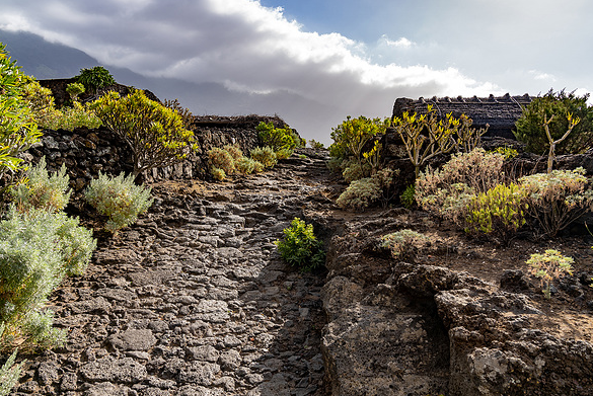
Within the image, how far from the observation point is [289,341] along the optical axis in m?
4.91

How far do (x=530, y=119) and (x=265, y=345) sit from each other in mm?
13715

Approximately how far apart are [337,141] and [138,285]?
12963 millimetres

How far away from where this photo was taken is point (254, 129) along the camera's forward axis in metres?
23.9

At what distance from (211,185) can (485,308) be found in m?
10.5

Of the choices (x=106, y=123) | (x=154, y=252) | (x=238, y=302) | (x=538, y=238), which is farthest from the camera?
(x=106, y=123)

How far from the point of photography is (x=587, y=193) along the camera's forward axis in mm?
4667

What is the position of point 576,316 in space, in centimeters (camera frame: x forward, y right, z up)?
(289, 244, -104)

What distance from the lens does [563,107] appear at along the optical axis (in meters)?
12.2

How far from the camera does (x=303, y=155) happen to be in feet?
72.4

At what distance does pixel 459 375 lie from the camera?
8.78 ft

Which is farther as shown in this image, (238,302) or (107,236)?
(107,236)

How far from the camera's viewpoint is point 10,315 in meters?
3.86

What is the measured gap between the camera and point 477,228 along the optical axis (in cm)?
537

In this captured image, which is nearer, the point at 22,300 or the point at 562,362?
the point at 562,362

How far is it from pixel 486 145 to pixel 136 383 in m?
13.0

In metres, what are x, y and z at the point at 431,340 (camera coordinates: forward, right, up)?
(3.45, 1.40, -1.49)

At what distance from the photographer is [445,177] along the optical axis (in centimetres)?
762

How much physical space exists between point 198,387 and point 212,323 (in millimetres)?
1305

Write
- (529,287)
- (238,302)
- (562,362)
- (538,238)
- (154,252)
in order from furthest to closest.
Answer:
(154,252) > (238,302) > (538,238) > (529,287) > (562,362)

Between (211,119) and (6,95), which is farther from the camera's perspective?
(211,119)

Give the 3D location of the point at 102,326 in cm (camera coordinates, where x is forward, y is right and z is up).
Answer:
(495, -290, -193)

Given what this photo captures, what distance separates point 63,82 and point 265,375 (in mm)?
26393
